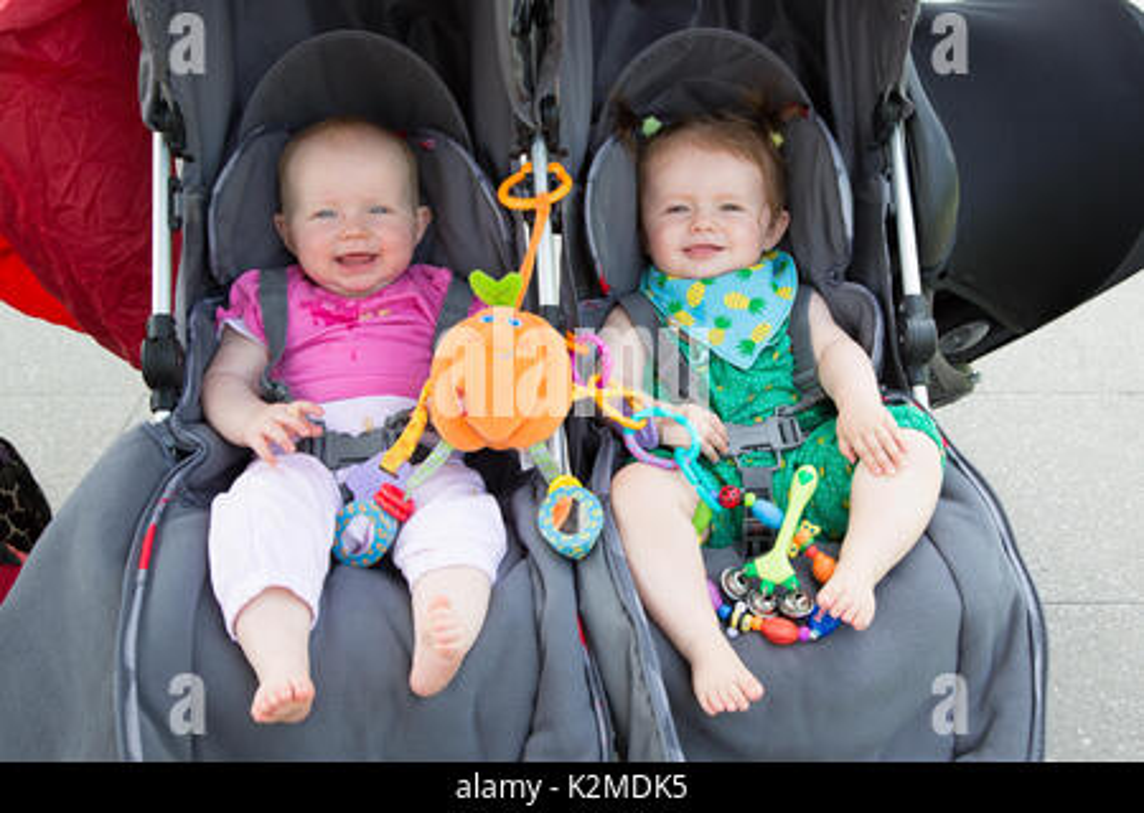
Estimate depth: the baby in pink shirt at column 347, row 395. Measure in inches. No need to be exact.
It's 54 inches away.
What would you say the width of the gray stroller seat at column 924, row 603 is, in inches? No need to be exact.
12 inches, roughly.
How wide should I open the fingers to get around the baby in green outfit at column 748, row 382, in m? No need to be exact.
About 0.25 metres.
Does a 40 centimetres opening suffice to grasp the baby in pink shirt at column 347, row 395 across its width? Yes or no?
Yes.
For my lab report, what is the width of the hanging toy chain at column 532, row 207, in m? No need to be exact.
Around 0.04 metres, I'd say.
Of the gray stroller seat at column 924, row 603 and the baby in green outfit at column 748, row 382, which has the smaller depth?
The gray stroller seat is nearer the lens.
